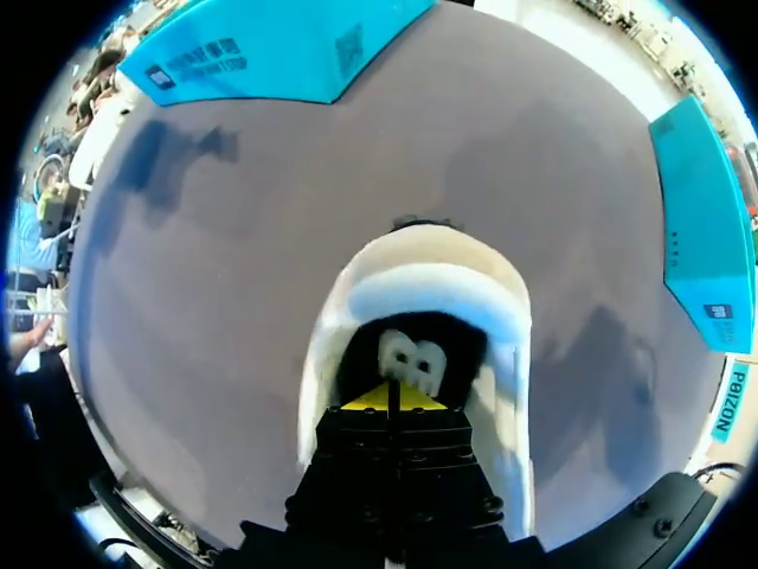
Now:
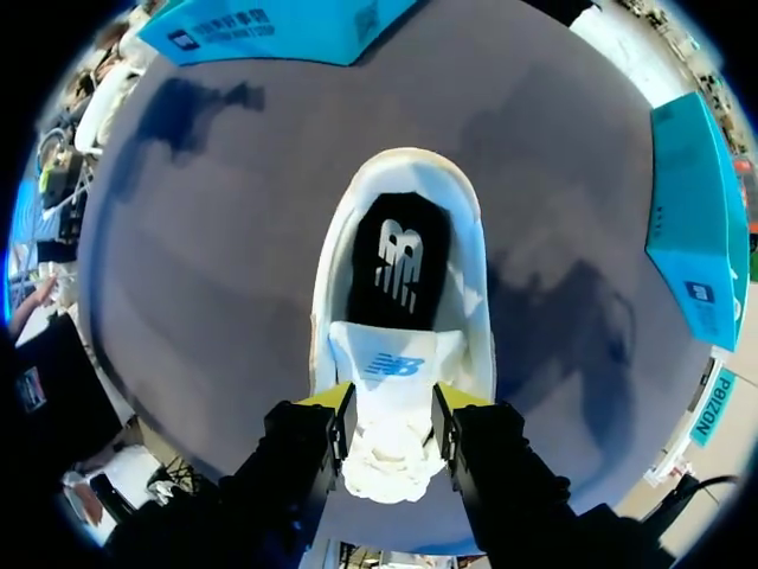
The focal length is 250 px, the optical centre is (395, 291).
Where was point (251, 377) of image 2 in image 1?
[242, 458]
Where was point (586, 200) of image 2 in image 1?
[600, 239]
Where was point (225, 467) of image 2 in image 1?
[224, 533]
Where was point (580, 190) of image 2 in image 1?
[594, 228]
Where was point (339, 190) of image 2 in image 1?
[323, 256]
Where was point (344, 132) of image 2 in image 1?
[326, 184]
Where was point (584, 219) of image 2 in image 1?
[600, 261]
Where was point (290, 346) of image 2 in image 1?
[281, 432]
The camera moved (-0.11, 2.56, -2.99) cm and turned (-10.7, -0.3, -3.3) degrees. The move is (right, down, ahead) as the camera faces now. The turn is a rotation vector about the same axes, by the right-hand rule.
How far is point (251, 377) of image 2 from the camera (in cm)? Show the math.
Match in image 1: (242, 458)
Lens distortion: too large to triangulate
Estimated depth ≈ 21.8 cm
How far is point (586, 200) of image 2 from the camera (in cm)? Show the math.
Match in image 1: (600, 239)
Lens distortion: too large to triangulate
Estimated depth ≈ 19.2 cm
